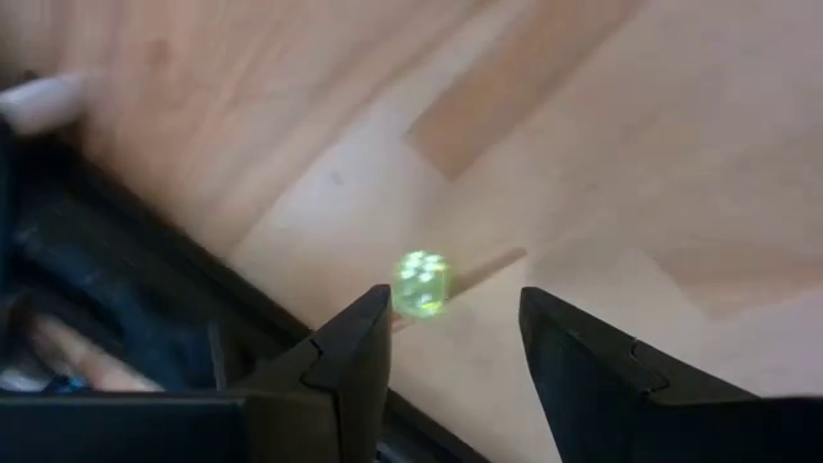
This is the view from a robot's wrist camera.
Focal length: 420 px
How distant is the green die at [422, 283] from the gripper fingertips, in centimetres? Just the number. 1.2
